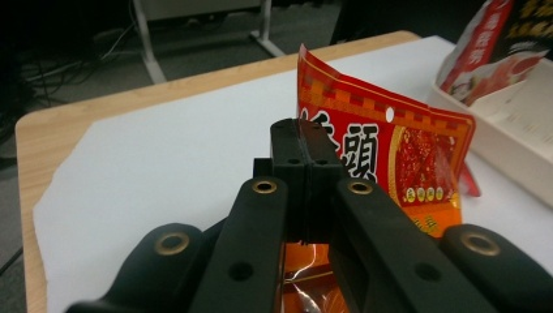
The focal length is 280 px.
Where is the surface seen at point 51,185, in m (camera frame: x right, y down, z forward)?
(-0.220, 0.030, 0.276)

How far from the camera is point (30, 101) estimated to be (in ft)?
4.29

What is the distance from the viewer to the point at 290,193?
0.09 meters

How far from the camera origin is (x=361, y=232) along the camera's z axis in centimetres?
6.1

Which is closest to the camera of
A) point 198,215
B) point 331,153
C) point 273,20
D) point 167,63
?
point 331,153

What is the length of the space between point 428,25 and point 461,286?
4.846ft

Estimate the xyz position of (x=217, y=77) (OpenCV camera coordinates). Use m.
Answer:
(-0.094, -0.127, 0.457)

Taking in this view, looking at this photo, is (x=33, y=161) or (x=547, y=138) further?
(x=547, y=138)

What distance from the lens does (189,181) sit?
0.972 ft

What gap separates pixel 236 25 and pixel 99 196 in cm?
215.9

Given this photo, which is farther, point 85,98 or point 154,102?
point 85,98

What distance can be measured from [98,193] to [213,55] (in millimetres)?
1700

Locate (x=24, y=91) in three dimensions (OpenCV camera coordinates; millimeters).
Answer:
(-1157, -295, 1291)

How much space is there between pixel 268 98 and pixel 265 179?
0.35 metres

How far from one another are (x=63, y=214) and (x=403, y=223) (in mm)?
297

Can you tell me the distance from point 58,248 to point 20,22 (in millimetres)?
1735

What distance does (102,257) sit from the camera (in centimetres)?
23.3

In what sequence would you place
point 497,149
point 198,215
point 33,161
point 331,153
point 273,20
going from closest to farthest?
point 331,153 < point 198,215 < point 33,161 < point 497,149 < point 273,20

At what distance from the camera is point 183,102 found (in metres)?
0.39

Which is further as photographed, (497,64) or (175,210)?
(497,64)

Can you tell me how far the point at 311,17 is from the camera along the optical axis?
237.6 centimetres

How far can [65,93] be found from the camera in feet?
4.62

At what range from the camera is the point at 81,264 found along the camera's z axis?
0.23 metres
